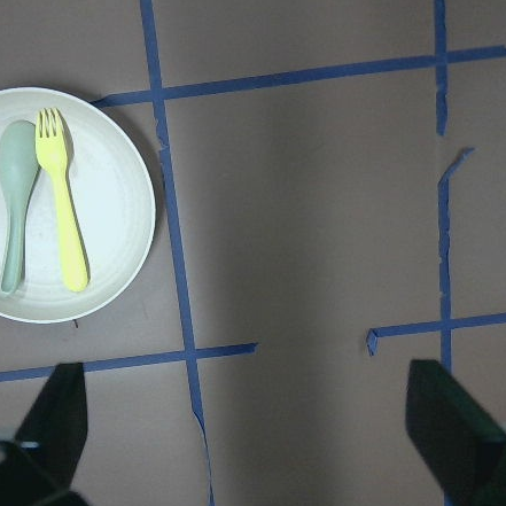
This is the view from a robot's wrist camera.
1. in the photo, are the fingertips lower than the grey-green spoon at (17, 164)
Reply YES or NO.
YES.
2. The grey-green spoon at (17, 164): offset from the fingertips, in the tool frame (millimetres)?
left 178; up 43; forward 306
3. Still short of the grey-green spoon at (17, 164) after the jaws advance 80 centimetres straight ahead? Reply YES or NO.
NO.
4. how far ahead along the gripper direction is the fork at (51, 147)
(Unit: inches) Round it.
12
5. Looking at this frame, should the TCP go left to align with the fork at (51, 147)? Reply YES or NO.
YES.
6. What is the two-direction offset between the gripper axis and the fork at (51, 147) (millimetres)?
left 148; up 58
